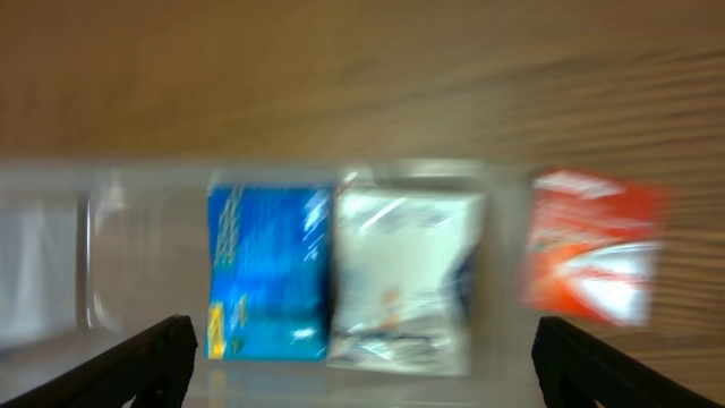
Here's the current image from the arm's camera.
The white packet at 406,230 lies ahead of the gripper tips, along the gripper axis, by 12.2 cm.
The arm's lateral step to align the jaws with the white packet at 406,230 is 2.7 cm to the right.
